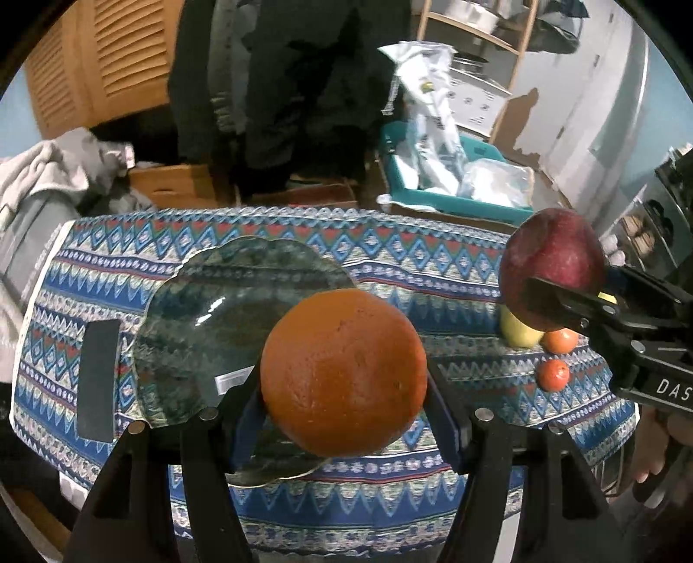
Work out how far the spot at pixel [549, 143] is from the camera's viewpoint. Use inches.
It's about 47.2 inches away.
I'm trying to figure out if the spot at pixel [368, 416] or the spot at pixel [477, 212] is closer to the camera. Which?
Should be the spot at pixel [368, 416].
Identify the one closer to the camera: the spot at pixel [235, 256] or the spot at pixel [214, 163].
Closer: the spot at pixel [235, 256]
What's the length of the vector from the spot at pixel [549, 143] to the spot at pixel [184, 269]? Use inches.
Best guess: 82.7 inches.
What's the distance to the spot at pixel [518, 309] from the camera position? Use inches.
Roughly 5.0 inches from the viewpoint.
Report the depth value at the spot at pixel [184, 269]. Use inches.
Roughly 10.4 inches.
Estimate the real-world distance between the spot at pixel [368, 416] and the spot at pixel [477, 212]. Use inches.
They're about 20.7 inches apart.
